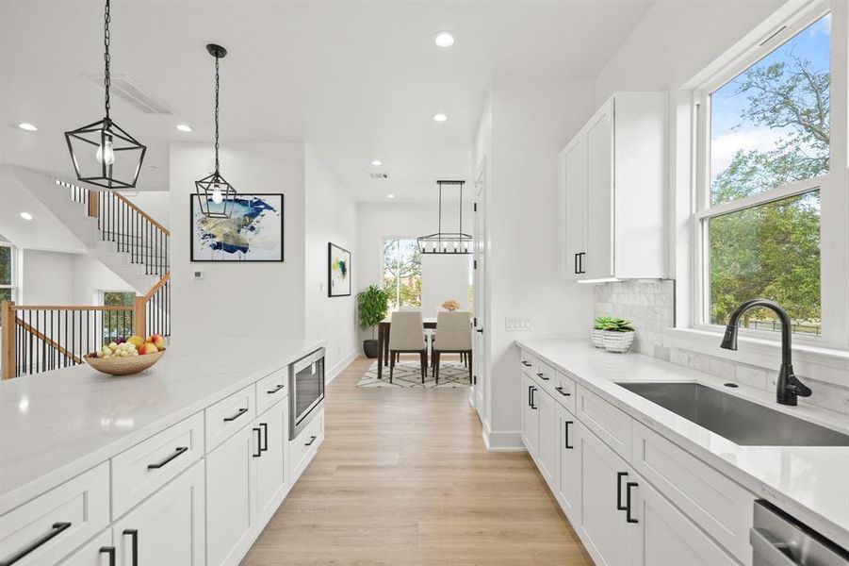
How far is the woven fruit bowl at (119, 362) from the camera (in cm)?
171.5
